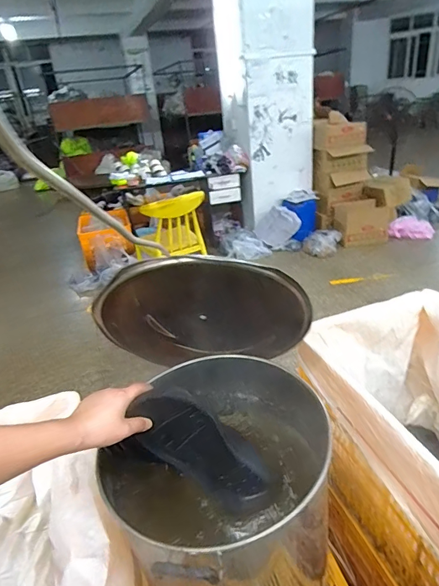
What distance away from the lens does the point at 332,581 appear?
0.905 metres

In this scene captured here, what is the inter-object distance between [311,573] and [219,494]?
392mm

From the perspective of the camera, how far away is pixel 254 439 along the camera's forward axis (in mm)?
765

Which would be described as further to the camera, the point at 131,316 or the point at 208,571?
the point at 131,316

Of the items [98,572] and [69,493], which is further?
[69,493]

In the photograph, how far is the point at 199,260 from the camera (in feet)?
1.840

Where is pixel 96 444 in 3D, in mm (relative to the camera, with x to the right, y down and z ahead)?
(-152, 187, 491)

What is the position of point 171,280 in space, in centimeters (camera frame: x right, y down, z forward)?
(-7.2, -1.9, 59.7)

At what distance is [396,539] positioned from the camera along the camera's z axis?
850 millimetres

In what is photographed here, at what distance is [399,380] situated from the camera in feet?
3.841

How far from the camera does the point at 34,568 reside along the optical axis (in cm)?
84.4

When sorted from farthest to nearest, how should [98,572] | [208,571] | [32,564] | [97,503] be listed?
1. [32,564]
2. [97,503]
3. [98,572]
4. [208,571]

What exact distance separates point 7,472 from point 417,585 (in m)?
0.844

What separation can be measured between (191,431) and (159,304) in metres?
0.214

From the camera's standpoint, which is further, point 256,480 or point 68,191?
point 256,480

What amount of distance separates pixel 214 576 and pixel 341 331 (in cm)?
74.7

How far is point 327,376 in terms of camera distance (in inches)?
37.80

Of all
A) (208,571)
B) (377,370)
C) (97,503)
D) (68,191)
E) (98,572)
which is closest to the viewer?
(68,191)

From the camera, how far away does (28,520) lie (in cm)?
87.3

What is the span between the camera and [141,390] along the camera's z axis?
55.2cm

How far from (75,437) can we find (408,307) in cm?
100.0

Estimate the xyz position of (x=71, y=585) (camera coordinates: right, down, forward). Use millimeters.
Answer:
(-208, 409, 556)

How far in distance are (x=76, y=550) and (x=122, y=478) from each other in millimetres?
126
